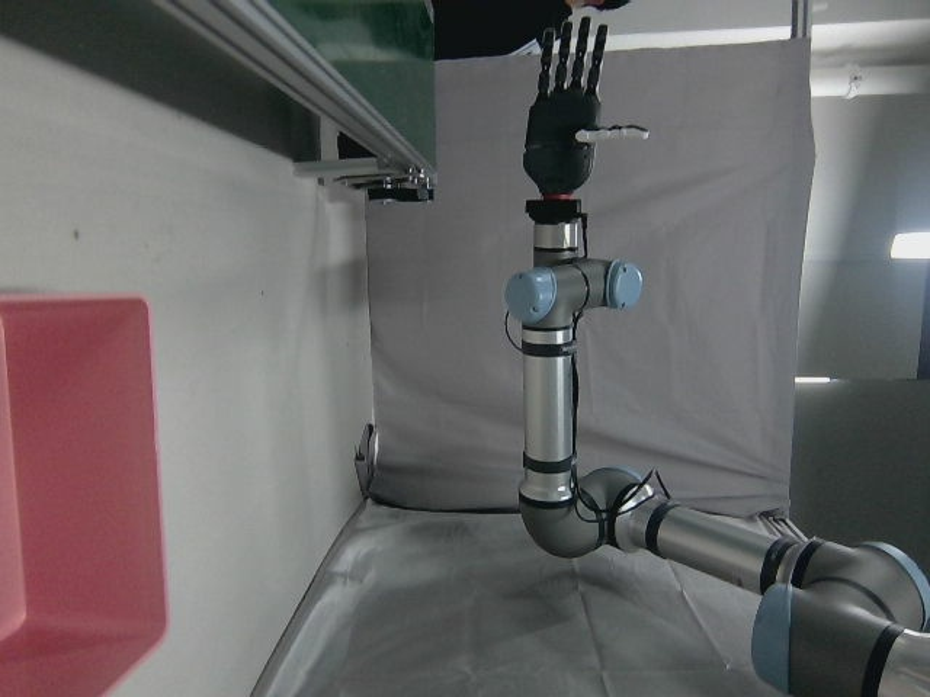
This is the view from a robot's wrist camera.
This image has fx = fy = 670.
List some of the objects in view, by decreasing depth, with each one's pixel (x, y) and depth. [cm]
gray curtain: [692, 384], 145.9 cm
gray metal bracket: [385, 182], 110.8 cm
pink plastic bin: [83, 594], 46.5 cm

